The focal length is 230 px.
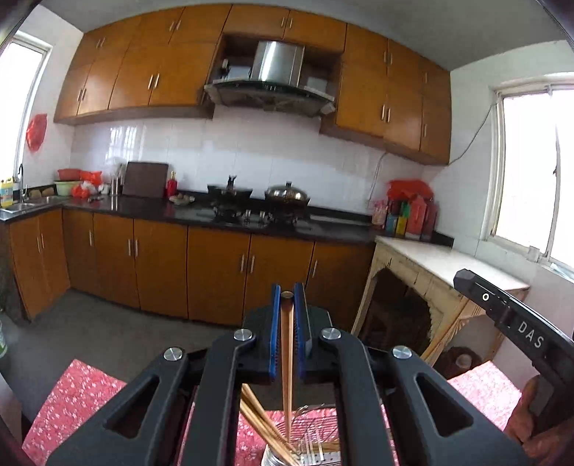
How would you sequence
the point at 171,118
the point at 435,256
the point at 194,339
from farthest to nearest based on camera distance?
the point at 171,118
the point at 194,339
the point at 435,256

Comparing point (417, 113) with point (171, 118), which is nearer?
point (417, 113)

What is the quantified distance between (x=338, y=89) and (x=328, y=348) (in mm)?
1650

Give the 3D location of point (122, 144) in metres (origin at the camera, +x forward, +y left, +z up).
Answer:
(1.521, 1.466, 0.787)

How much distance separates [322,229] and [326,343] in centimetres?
141.1

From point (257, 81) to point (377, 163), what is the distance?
1.24 m

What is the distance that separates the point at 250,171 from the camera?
1.74m

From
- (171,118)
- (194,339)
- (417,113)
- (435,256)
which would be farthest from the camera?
(171,118)

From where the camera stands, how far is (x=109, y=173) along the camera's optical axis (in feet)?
4.87

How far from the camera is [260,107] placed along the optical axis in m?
1.55

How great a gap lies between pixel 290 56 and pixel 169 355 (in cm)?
177.2

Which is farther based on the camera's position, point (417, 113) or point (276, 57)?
point (417, 113)

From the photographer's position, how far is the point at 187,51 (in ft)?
3.61

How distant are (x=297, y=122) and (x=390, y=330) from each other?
162.4cm

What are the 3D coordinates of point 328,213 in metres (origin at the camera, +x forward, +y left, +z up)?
(1.879, -0.349, 0.167)

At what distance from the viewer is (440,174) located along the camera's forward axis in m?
1.67

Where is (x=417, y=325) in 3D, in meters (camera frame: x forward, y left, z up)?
(1.042, -0.726, -0.516)

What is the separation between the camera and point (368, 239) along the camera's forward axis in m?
1.39

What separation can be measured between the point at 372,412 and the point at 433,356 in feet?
3.18

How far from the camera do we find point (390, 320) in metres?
1.06

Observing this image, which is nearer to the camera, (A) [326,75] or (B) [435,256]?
(B) [435,256]

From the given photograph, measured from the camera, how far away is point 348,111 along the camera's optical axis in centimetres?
135.1

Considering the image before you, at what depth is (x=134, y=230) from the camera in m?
1.17
